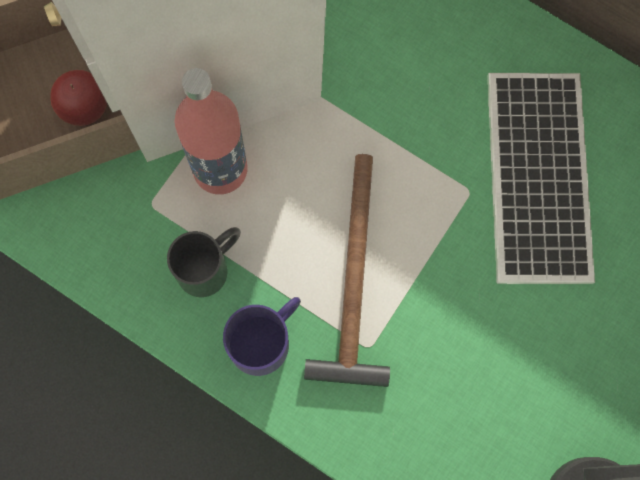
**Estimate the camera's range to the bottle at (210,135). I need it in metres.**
1.07

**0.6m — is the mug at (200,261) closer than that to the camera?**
no

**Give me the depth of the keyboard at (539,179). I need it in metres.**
1.27

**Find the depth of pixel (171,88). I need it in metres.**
1.09

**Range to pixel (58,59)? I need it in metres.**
1.30

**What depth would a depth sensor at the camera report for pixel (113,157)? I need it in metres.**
1.26

